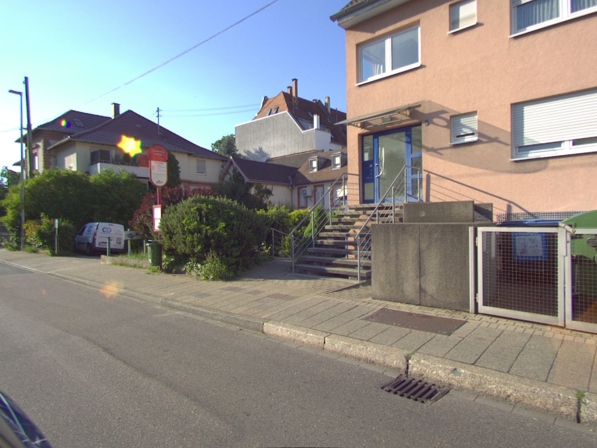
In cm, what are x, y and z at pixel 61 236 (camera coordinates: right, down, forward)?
(-1208, 63, 1916)

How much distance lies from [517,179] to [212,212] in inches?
294

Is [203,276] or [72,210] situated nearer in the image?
[203,276]

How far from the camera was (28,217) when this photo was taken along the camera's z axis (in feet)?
71.8

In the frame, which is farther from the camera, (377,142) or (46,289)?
(377,142)

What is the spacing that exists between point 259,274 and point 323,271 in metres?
1.62

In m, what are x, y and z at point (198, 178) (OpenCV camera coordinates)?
(-9.22, -4.07, 34.46)

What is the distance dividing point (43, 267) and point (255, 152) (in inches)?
1485

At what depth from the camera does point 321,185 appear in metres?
35.3

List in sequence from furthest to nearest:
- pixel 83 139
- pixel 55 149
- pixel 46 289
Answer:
1. pixel 55 149
2. pixel 83 139
3. pixel 46 289

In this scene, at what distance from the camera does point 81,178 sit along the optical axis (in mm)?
23297

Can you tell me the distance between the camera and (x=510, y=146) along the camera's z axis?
28.0 ft

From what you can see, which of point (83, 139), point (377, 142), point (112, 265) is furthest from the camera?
point (83, 139)

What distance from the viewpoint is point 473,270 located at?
17.1ft

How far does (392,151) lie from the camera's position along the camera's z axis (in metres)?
13.1

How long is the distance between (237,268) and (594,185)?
8198mm

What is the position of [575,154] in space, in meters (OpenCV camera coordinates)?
(5.83, -1.43, 7.72)

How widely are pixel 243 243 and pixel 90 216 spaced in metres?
17.9

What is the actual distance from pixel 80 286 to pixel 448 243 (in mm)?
9244

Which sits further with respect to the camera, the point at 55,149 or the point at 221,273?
the point at 55,149

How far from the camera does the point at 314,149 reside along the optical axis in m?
43.1

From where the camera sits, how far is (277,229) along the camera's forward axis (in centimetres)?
1508

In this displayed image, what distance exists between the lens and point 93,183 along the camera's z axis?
23648 mm
